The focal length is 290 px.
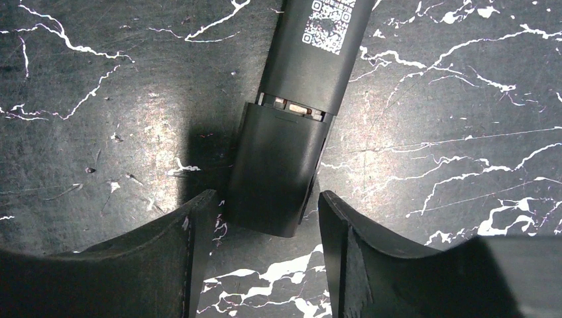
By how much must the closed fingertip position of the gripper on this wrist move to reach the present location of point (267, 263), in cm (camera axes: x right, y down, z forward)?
(0.0, 4.1, 1.7)

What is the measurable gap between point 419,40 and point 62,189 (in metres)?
0.199

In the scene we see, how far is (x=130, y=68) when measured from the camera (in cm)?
13.4

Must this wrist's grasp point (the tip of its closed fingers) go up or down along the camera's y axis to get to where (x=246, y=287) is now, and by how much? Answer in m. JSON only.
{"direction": "down", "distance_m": 0.055}

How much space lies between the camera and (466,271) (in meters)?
0.035

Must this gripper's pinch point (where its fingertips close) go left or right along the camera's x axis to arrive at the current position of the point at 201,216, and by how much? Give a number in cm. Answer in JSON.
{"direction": "left", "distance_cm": 2.3}

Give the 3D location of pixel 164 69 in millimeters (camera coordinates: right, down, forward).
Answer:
(-56, -44, 137)

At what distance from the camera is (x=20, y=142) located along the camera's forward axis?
133 millimetres

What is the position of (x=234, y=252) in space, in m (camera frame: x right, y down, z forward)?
(-0.026, 0.051, 0.161)

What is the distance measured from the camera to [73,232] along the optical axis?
0.145m

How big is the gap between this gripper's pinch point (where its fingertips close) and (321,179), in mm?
33

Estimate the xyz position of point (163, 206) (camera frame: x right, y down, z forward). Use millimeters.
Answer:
(-62, 23, 150)

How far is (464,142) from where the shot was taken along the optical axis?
0.171 metres

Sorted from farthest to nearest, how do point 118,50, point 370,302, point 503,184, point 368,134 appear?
1. point 503,184
2. point 368,134
3. point 118,50
4. point 370,302

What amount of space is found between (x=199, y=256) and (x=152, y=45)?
0.322ft

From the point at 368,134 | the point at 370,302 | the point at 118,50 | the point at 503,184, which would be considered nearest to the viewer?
the point at 370,302

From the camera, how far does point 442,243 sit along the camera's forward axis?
183 millimetres

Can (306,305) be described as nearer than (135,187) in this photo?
No

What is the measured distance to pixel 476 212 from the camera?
183 mm

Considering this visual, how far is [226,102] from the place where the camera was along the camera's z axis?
0.474 feet

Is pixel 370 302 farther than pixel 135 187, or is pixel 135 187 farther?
pixel 135 187

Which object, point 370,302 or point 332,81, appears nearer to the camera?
point 370,302

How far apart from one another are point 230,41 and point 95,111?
73 millimetres

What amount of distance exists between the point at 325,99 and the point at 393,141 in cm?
5.4

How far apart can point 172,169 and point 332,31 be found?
0.336ft

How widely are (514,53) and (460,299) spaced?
188 millimetres

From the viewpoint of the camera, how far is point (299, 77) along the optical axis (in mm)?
132
